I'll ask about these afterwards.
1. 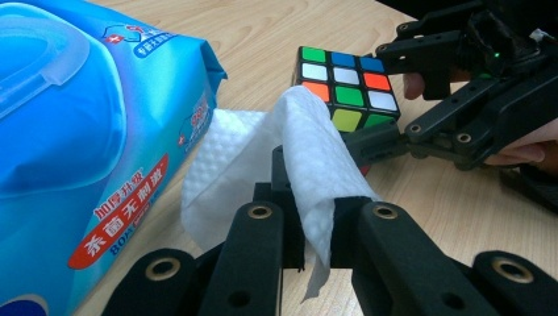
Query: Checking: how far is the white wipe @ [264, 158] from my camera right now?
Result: 105 millimetres
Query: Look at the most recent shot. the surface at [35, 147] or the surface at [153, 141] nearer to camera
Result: the surface at [35, 147]
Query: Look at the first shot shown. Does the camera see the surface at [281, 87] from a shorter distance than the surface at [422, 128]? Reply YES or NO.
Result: NO
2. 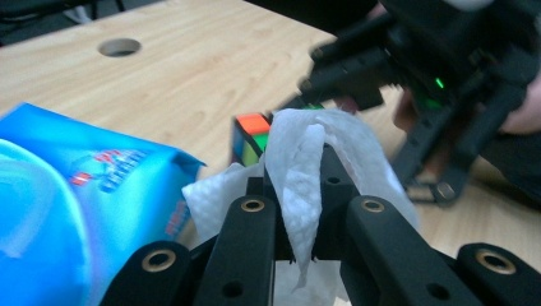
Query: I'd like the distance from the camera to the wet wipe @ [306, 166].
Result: 80 millimetres
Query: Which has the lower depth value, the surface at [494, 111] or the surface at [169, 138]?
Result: the surface at [494, 111]
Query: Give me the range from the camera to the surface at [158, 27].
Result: 396 millimetres
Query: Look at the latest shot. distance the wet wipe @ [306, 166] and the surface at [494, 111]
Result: 90 millimetres
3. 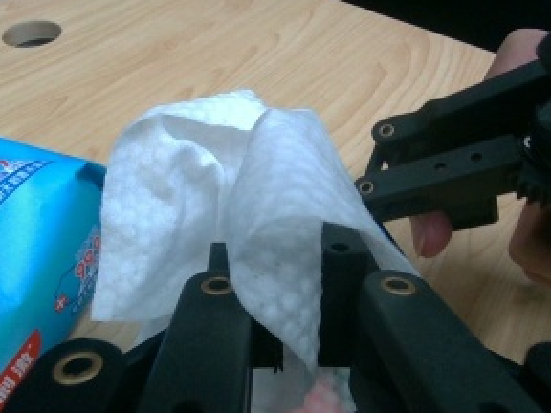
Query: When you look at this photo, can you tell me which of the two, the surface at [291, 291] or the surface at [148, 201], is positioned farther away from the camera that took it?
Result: the surface at [148, 201]
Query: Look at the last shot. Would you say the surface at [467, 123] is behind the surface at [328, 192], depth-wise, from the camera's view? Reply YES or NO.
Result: YES
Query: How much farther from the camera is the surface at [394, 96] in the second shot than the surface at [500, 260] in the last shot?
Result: 106 millimetres
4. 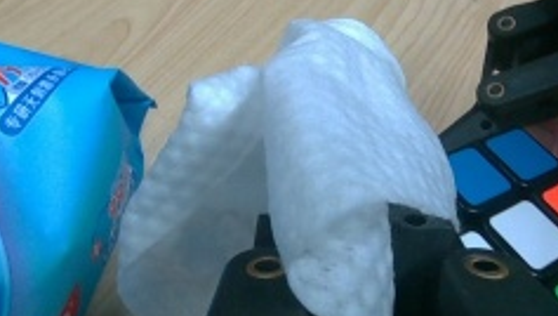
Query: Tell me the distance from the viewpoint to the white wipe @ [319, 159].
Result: 81 millimetres
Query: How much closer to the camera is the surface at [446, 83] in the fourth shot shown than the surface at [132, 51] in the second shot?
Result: 55 millimetres
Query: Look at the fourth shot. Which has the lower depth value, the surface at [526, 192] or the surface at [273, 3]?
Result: the surface at [526, 192]
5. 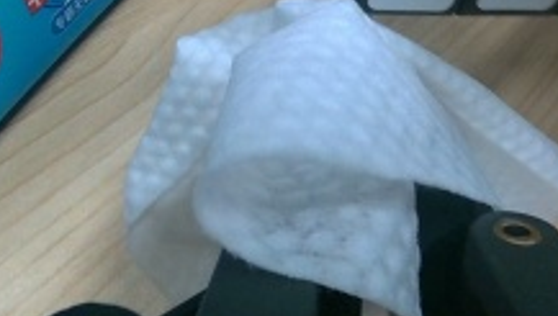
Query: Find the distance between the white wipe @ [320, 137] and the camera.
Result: 71 millimetres
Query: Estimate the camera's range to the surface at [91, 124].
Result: 156 millimetres
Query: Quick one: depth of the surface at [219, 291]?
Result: 66 millimetres
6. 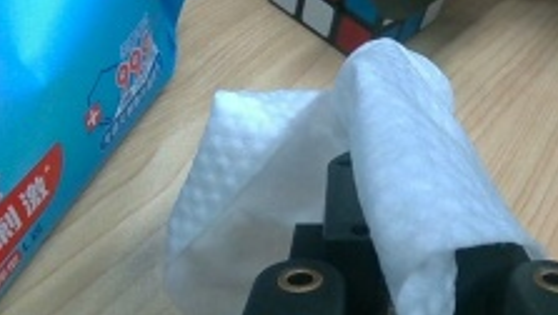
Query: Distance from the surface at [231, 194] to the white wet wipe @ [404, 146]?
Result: 40 millimetres
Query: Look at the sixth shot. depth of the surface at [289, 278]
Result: 73 millimetres
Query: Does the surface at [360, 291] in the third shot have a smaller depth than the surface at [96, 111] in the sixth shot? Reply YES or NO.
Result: YES
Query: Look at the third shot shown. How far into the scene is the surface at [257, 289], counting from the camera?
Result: 74 millimetres
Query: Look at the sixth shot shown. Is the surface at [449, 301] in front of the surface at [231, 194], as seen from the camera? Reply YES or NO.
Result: YES
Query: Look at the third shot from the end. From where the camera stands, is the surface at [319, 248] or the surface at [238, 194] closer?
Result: the surface at [319, 248]
